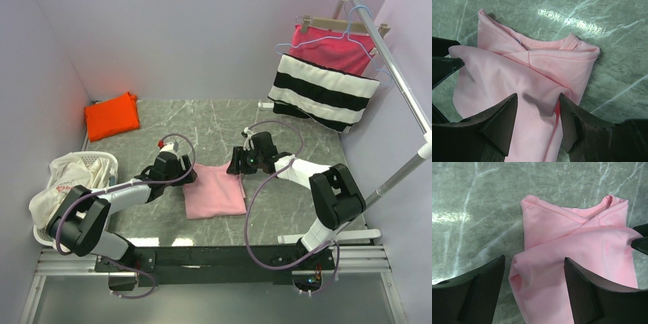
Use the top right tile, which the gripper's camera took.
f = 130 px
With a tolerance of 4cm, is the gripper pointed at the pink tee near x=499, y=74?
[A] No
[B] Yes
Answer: A
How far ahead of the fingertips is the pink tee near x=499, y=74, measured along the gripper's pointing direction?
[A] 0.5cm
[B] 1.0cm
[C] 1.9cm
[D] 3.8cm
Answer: D
